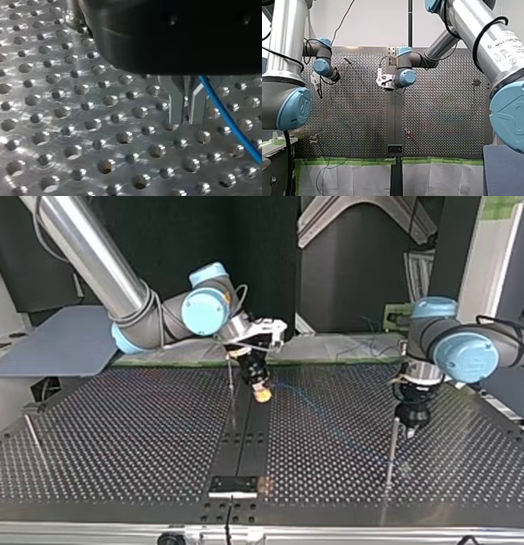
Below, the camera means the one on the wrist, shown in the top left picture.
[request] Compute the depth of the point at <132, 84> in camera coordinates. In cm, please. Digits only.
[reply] 21.4
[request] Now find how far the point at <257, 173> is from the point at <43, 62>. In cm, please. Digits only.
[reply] 15.0
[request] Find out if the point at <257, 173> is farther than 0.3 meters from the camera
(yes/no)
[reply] no
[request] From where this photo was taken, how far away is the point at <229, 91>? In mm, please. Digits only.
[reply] 212
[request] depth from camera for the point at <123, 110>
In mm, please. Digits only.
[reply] 200
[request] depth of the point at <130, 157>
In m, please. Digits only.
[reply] 0.180
